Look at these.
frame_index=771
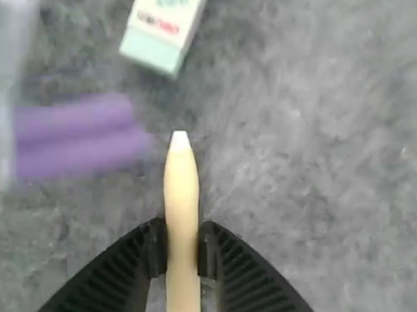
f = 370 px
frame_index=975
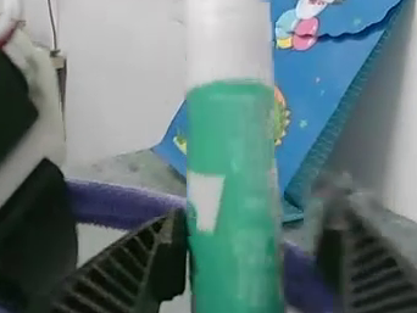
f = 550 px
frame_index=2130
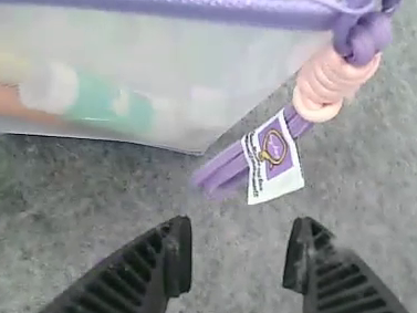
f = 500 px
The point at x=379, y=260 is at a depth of 340 millimeters.
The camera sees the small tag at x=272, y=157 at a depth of 190 millimeters.
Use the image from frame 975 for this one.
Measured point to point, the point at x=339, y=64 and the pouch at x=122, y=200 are 400 millimeters apart.
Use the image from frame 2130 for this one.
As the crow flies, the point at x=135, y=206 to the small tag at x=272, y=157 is 136 millimeters.
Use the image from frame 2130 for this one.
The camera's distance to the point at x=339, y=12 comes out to 119 millimeters.
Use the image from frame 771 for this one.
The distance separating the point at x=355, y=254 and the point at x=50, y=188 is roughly 103 millimeters.
